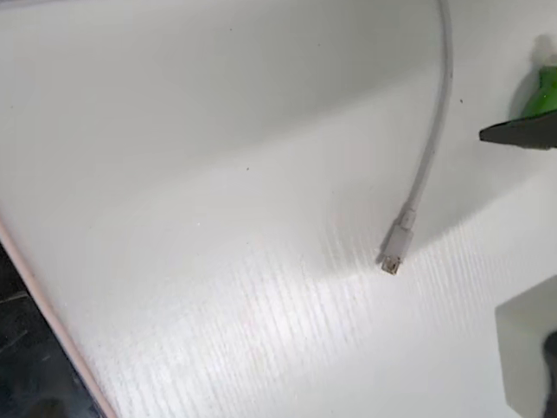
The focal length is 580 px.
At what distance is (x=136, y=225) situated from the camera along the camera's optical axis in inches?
9.80

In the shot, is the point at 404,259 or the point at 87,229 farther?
the point at 404,259

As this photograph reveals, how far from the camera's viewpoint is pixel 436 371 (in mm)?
329

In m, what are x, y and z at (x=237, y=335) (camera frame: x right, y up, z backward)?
(-0.018, -0.050, -0.275)

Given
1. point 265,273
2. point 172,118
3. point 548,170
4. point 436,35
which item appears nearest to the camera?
point 172,118

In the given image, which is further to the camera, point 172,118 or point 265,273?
point 265,273

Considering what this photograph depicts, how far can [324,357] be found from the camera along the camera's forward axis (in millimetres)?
297

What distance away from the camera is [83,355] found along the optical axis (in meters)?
0.248

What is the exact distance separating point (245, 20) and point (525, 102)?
0.609 feet

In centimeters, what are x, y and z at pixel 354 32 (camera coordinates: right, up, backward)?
(3.8, 8.4, -28.1)

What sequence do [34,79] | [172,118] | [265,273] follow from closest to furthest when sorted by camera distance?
1. [34,79]
2. [172,118]
3. [265,273]

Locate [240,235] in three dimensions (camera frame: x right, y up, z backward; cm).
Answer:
(-1.7, -0.9, -26.9)

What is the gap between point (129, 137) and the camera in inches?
9.53

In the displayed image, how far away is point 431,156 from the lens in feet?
1.018

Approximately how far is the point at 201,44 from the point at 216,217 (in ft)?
0.235

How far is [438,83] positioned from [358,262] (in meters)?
0.100

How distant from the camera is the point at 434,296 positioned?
0.323 meters

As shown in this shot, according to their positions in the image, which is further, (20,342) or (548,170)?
(548,170)

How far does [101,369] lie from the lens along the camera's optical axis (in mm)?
252

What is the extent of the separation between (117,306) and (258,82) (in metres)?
0.107

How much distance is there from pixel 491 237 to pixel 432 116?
0.078m

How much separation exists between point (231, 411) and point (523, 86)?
0.765 ft

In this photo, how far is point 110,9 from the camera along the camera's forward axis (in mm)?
231
